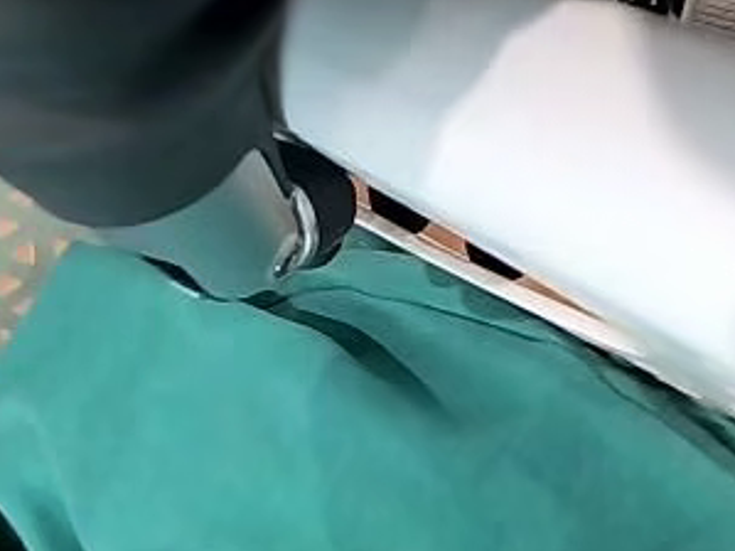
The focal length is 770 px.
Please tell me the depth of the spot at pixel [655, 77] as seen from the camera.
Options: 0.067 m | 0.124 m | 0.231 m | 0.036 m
0.067 m
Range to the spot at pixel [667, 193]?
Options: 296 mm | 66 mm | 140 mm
66 mm
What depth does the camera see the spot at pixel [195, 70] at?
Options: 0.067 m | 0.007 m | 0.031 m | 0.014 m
0.067 m
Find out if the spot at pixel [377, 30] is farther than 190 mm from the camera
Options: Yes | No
No
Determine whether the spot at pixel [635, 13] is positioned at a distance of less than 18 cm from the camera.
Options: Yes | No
Yes
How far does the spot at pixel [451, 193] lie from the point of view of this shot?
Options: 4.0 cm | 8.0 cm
8.0 cm
